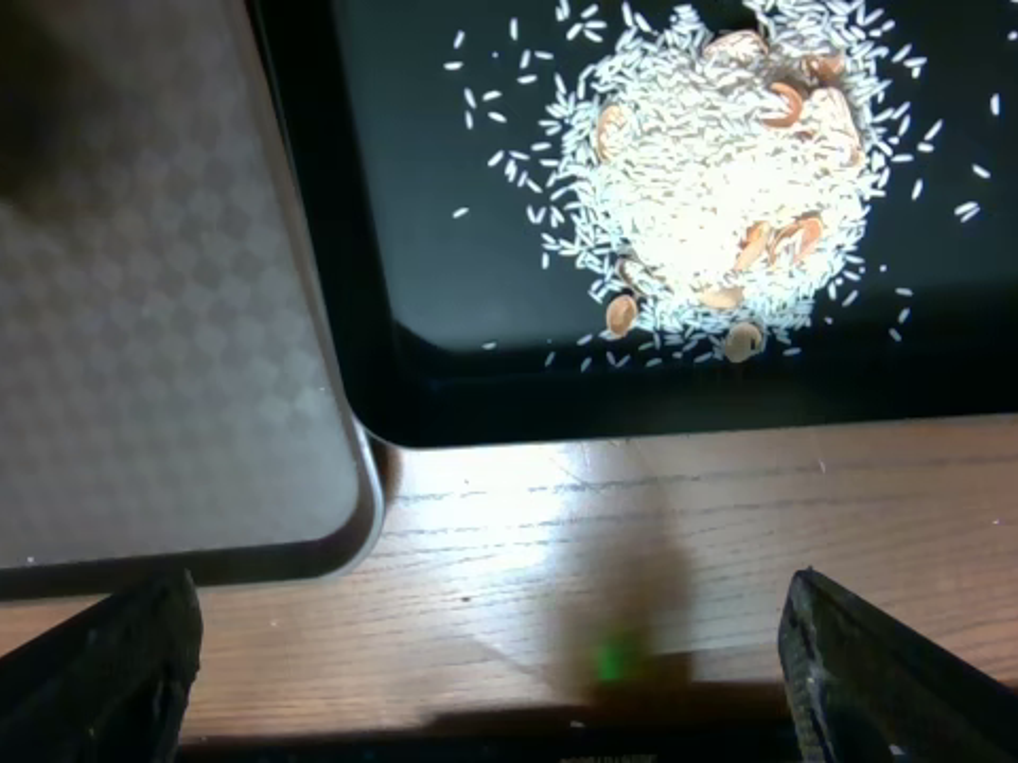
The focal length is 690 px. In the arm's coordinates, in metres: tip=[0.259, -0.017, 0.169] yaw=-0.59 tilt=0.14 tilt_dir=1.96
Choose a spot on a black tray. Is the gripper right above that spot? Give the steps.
Black tray: at (437, 289)
Spot straight below the gripper: (538, 308)
Offset right in the picture ≈ -0.039 m
Offset up in the picture ≈ 0.006 m
Picture right, in the arm's axes = (cos(yaw), sin(yaw)) = (cos(-0.59), sin(-0.59)) = (0.831, -0.556)
Picture up, in the arm's axes = (-sin(yaw), cos(yaw)) = (0.556, 0.831)
Move = offset right * picture right + offset up * picture up = -0.039 * (0.831, -0.556) + 0.006 * (0.556, 0.831) = (-0.029, 0.027) m
New position = tip + move = (0.259, -0.017) + (-0.029, 0.027) = (0.230, 0.010) m
Length of the move = sqrt((-0.029)^2 + 0.027^2) = 0.040 m
Lined up (within 0.02 m)? 0.040 >= 0.02, so no
